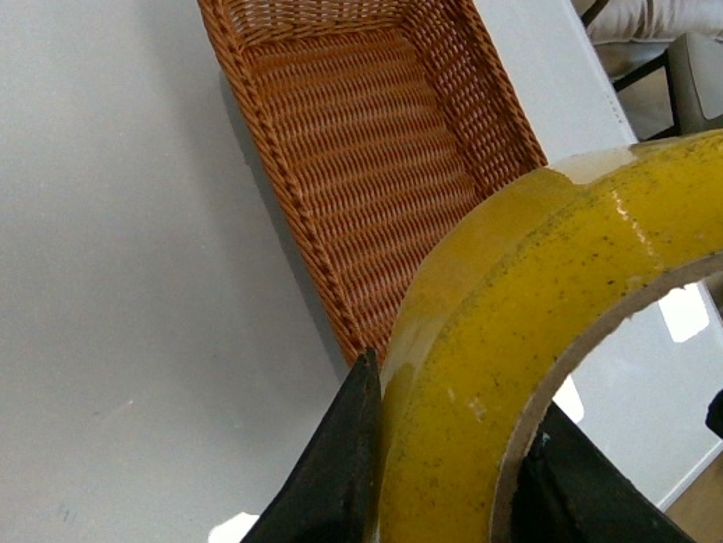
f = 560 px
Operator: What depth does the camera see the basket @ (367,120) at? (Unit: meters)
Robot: Approximately 0.454 meters.
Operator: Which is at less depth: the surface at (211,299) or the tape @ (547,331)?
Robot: The tape @ (547,331) is the nearer one.
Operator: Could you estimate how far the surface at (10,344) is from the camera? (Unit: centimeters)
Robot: Approximately 31.1 centimeters.
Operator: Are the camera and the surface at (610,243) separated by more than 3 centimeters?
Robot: yes
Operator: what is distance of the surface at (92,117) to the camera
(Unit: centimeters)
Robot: The surface at (92,117) sits about 36.8 centimeters away.
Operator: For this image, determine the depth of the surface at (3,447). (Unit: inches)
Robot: About 11.7 inches.
